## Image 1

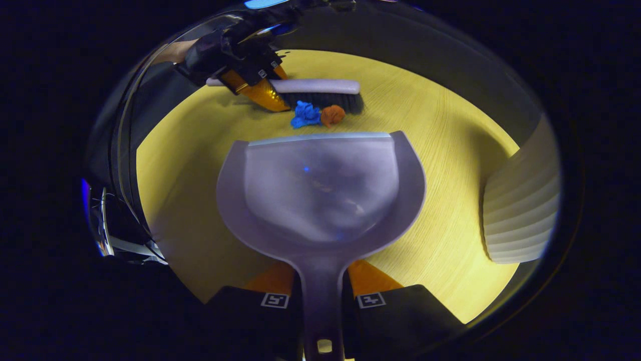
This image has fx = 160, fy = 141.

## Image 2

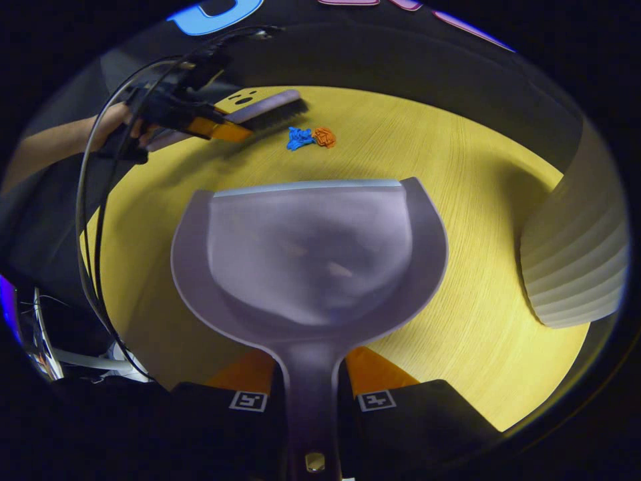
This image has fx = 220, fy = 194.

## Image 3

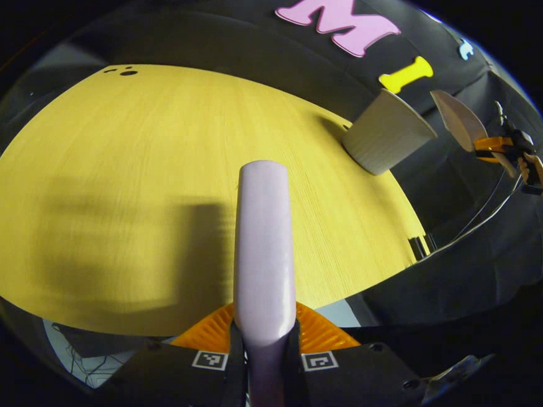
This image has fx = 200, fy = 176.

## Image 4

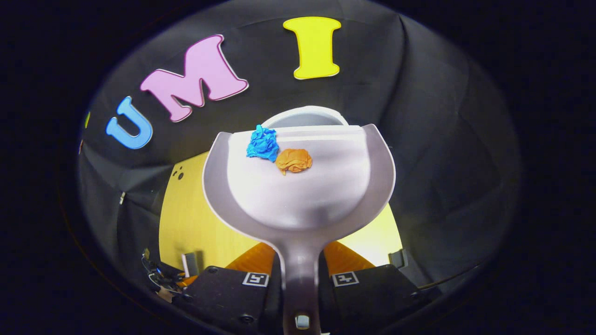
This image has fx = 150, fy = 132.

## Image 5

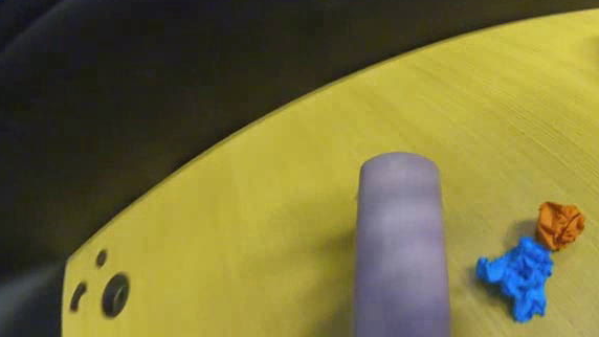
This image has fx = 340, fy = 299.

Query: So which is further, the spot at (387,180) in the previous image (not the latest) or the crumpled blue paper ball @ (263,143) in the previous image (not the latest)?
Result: The crumpled blue paper ball @ (263,143) in the previous image (not the latest).
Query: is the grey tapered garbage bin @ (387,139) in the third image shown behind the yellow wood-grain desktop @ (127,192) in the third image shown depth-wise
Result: Yes.
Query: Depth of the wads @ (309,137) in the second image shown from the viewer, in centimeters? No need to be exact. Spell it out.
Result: Twenty-nine centimetres.
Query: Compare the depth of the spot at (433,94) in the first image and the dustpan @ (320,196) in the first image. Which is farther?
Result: The spot at (433,94) in the first image.
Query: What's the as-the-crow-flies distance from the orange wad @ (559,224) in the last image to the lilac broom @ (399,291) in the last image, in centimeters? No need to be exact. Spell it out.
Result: Twelve centimetres.
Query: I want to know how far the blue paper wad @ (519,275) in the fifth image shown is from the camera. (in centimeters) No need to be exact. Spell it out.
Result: Fourteen centimetres.
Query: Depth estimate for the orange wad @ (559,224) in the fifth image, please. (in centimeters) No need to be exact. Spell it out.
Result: Fourteen centimetres.
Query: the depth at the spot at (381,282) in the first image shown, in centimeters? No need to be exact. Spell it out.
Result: Eight centimetres.
